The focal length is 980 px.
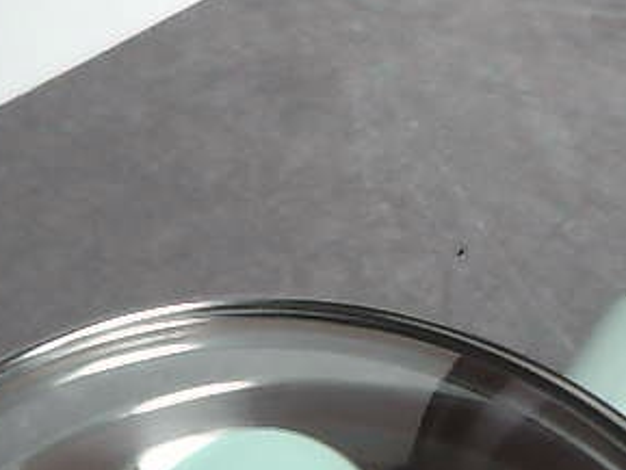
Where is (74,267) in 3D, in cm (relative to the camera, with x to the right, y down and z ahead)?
(-11.1, 1.5, 45.4)

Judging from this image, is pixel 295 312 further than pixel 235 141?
No

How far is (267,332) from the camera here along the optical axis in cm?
20.1

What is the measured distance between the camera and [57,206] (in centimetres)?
49.2

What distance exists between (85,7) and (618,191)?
1.089 feet

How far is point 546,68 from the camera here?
1.993ft

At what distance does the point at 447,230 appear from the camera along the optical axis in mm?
479

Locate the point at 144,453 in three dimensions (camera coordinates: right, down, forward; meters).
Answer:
(-0.033, 0.043, 0.190)

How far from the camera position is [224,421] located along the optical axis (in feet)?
0.637

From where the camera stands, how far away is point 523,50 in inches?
24.65

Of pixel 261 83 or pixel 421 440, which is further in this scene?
pixel 261 83

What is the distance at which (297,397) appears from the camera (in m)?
0.196

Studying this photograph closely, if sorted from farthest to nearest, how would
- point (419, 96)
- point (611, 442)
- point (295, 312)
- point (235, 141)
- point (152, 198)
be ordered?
1. point (419, 96)
2. point (235, 141)
3. point (152, 198)
4. point (295, 312)
5. point (611, 442)

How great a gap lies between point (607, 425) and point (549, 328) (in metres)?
0.251

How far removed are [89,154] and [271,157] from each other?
9.9 centimetres

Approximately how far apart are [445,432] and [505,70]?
1.470 ft

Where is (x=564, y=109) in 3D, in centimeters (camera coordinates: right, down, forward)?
(14.2, -7.1, 56.9)

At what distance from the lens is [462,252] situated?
0.468 meters

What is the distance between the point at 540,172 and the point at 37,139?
27.3 cm

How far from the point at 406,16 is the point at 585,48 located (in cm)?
11.8

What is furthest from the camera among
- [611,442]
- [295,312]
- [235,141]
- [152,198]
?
[235,141]

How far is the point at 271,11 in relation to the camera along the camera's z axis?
67.5 cm

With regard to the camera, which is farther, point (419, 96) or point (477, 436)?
point (419, 96)
